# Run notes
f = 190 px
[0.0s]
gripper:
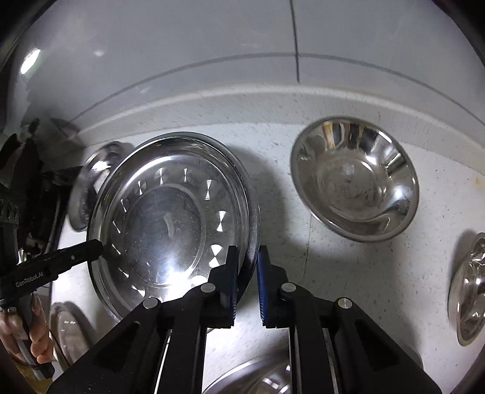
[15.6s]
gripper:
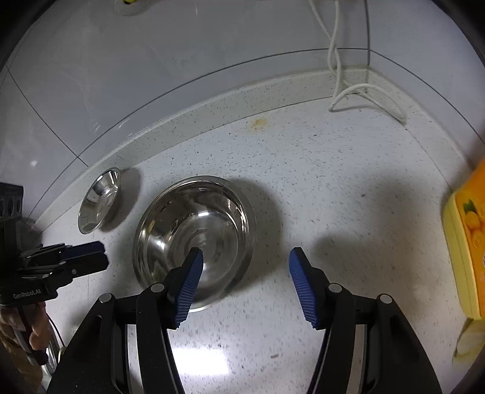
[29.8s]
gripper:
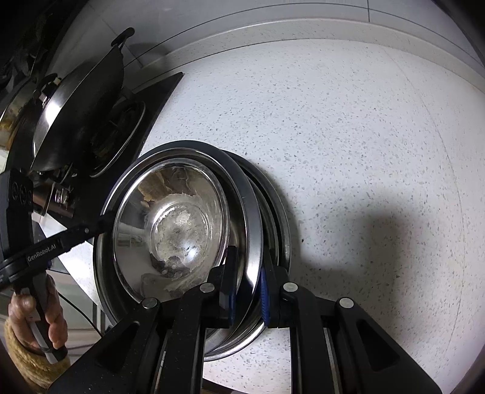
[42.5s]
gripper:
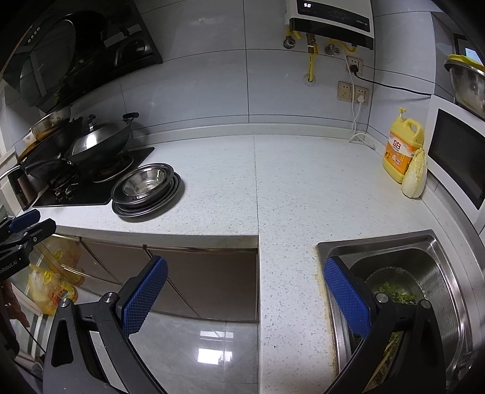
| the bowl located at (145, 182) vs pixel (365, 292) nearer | pixel (365, 292) |
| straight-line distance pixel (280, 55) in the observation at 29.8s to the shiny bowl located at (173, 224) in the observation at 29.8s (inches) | 12 |
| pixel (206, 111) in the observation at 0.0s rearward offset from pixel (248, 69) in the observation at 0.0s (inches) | 2 |
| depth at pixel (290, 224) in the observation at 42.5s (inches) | 14 |
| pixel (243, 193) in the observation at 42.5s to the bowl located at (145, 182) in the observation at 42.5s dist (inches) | 11 |
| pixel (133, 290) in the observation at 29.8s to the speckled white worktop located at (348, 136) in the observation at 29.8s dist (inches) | 10 |
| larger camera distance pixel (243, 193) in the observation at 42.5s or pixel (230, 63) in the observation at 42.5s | pixel (230, 63) in the observation at 42.5s |
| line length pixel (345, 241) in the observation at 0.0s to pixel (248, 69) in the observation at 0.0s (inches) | 7 |
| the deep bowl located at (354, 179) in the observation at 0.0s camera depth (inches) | 6 |
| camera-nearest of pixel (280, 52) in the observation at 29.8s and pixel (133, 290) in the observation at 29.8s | pixel (133, 290) in the observation at 29.8s |
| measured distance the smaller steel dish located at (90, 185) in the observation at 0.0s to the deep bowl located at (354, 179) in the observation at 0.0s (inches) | 15 |
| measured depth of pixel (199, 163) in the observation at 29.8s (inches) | 6 |
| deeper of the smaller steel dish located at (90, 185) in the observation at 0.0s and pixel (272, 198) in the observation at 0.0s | smaller steel dish located at (90, 185) in the observation at 0.0s |
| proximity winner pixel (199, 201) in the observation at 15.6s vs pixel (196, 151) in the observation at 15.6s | pixel (199, 201) in the observation at 15.6s |
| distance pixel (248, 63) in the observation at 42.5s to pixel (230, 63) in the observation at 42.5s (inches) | 3 |
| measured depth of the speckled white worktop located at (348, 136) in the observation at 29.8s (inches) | 6 |
